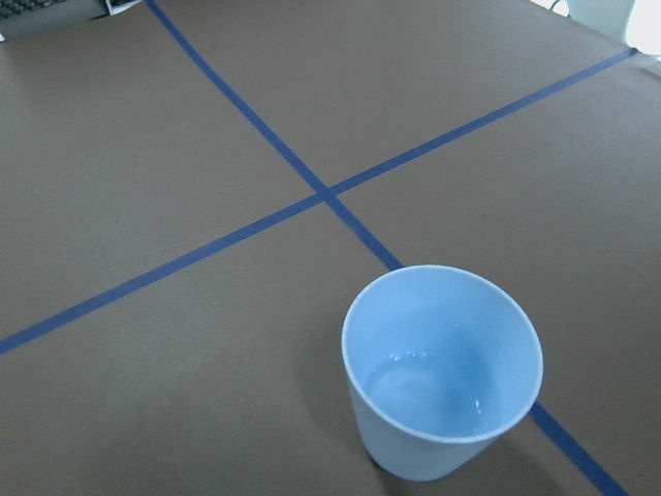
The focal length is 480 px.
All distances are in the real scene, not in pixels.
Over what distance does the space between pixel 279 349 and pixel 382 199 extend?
0.499ft

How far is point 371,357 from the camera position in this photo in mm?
241

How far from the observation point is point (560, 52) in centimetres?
55.1

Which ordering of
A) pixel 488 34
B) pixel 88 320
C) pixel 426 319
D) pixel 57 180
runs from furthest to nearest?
pixel 488 34
pixel 57 180
pixel 88 320
pixel 426 319

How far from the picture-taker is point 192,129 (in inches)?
17.40

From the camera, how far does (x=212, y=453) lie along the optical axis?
238 millimetres

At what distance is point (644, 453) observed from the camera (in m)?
0.236

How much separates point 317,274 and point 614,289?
0.194m

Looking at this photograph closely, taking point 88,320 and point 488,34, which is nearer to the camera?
point 88,320

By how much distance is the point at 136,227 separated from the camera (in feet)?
1.152

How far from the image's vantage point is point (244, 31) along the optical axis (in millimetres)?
593

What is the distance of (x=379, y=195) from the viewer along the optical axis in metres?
0.376

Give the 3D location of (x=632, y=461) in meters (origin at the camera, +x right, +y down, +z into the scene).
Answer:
(0.149, 0.106, 0.234)

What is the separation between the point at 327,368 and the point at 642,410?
0.170 m

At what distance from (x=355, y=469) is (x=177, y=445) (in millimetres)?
91

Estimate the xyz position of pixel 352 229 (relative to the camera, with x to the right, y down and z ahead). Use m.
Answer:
(0.016, -0.012, 0.349)

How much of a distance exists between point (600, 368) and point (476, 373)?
0.316 ft

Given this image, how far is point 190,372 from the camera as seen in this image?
269 millimetres

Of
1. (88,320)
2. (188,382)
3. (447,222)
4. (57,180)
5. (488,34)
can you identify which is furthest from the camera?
(488,34)

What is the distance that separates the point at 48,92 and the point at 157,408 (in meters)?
0.397

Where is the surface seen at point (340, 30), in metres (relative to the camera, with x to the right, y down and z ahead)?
(0.012, -0.269, 0.594)

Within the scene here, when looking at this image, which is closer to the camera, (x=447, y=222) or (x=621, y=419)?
(x=621, y=419)

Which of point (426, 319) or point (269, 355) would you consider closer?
point (426, 319)
